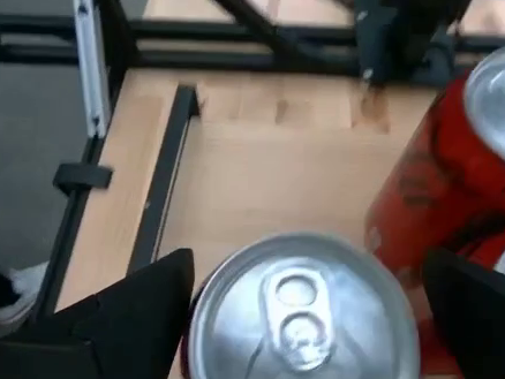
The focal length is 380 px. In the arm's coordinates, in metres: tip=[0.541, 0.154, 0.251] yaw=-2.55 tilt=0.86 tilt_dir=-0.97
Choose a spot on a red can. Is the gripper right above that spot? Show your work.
Red can: pixel (301, 316)
Going straight down, the gripper lands at: (312, 260)
Gap right in the image: about -0.003 m
Gap up in the image: about -0.017 m
Image right, in the arm's axes = (cos(yaw), sin(yaw)) = (cos(-2.55), sin(-2.55)) = (-0.830, -0.558)
Image up, in the arm's axes = (-sin(yaw), cos(yaw)) = (0.558, -0.830)
Move = gap right * image right + gap up * image up = -0.003 * (-0.830, -0.558) + (-0.017) * (0.558, -0.830) = (-0.007, 0.016) m
New position = tip + move = (0.541, 0.154) + (-0.007, 0.016) = (0.534, 0.170) m
Distance to move = sqrt((-0.007)^2 + 0.016^2) = 0.017 m
Lined up (within 0.02 m)? 0.017 < 0.02, so yes
